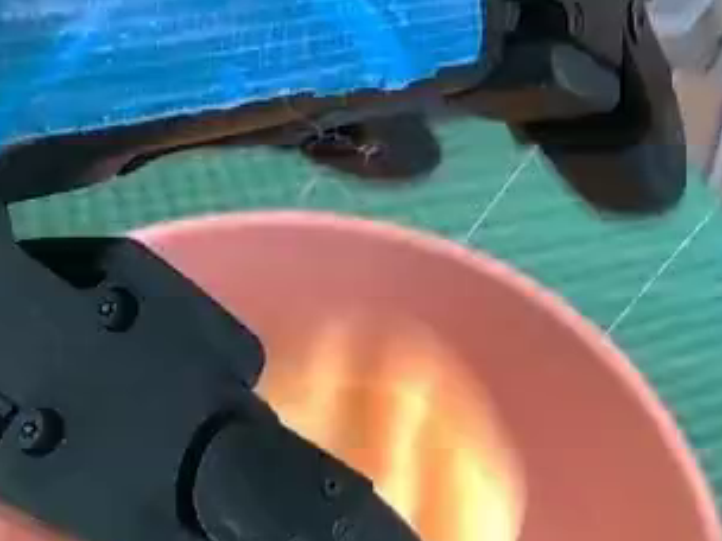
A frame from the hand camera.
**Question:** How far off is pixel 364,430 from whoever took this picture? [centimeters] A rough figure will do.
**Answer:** Approx. 20 cm.

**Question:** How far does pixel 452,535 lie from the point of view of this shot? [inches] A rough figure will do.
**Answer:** Approx. 8 in.

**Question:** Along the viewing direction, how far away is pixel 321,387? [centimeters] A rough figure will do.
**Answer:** Approx. 21 cm.

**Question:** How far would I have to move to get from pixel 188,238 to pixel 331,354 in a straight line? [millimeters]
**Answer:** Approx. 59 mm.

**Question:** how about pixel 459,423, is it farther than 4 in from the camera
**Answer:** Yes.

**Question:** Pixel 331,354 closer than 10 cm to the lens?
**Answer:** No.

